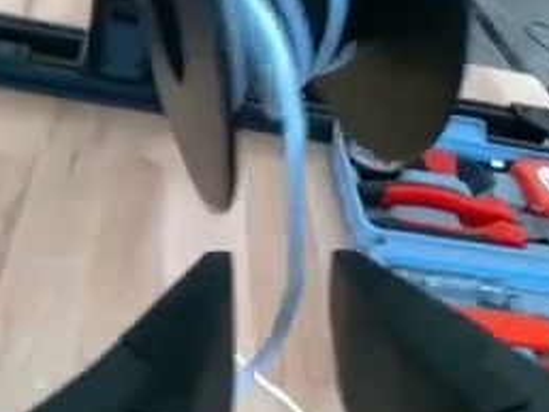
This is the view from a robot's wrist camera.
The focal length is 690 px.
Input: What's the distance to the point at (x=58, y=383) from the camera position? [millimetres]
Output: 308 mm
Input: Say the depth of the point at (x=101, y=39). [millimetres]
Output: 459 mm
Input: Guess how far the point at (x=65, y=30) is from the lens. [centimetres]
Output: 51.1 cm
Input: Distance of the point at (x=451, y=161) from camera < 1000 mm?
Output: yes
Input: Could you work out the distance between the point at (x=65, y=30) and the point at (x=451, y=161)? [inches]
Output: 12.0 in
